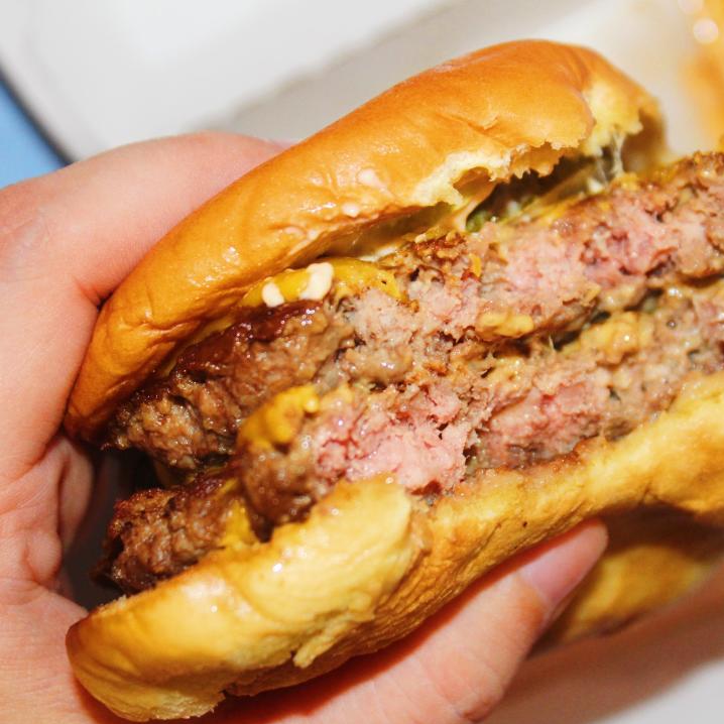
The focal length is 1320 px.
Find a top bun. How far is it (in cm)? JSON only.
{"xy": [359, 194], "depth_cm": 16.7}
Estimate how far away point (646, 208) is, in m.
0.187
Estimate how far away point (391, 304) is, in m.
0.174
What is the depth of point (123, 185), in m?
0.203
